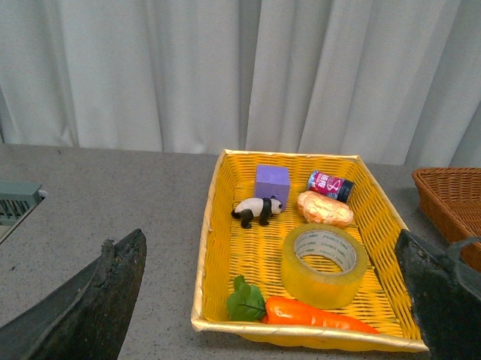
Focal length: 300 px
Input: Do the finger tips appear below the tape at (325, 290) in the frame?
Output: no
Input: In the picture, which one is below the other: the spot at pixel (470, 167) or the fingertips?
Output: the fingertips
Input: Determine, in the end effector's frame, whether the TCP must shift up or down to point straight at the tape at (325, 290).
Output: down
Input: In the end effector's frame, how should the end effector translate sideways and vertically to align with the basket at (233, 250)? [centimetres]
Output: 2.0 cm left; 25.5 cm down
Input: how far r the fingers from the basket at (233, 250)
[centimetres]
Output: ~37.4 cm
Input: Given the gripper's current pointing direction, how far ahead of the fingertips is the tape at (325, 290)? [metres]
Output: ~0.173 m
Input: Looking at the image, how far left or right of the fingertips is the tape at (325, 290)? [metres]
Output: 0.094 m right
